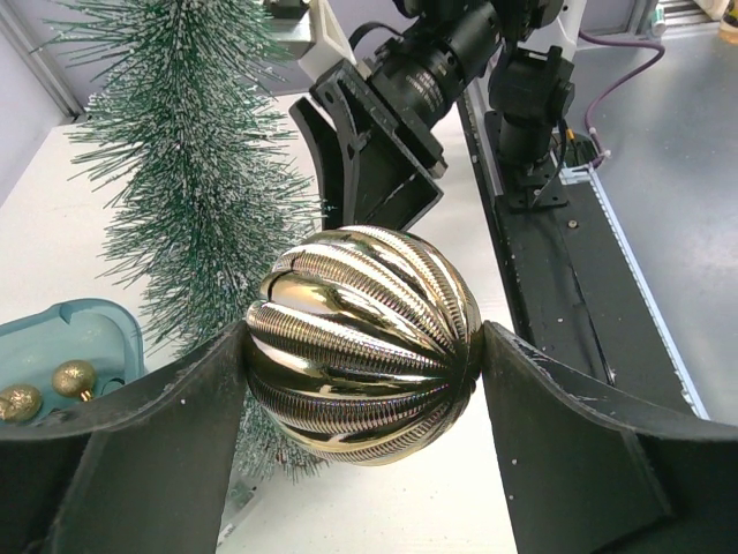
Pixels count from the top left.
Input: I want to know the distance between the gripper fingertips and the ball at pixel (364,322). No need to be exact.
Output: Approx. 29 mm
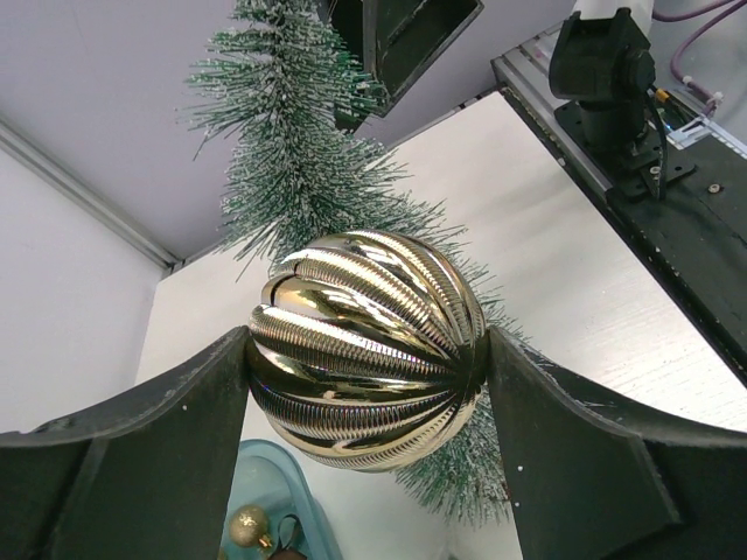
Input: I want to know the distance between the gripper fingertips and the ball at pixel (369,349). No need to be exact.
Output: Approx. 26 mm
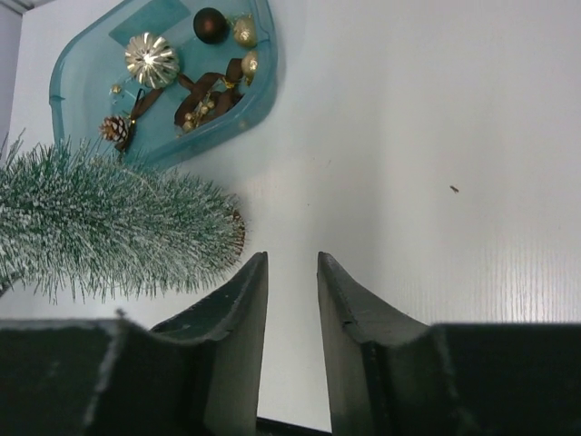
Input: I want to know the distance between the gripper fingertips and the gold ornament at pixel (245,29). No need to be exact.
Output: Approx. 432 mm
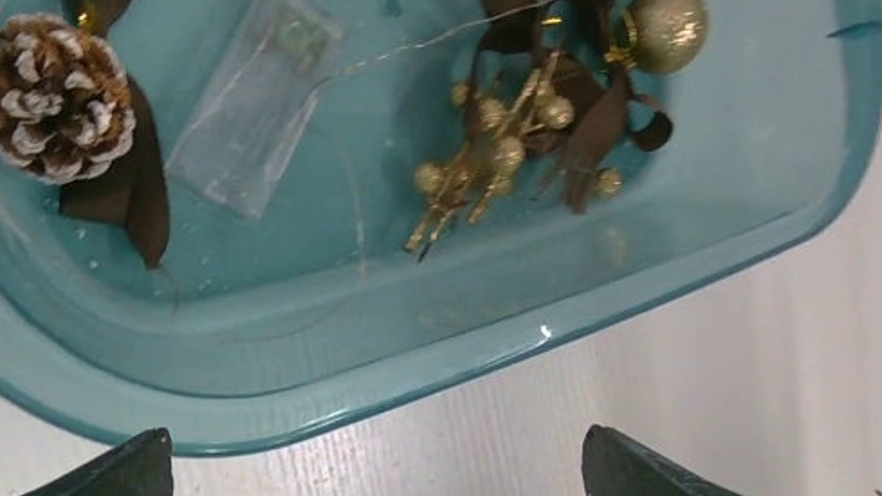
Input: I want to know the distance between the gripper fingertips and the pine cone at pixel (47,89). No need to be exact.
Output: Approx. 129 mm
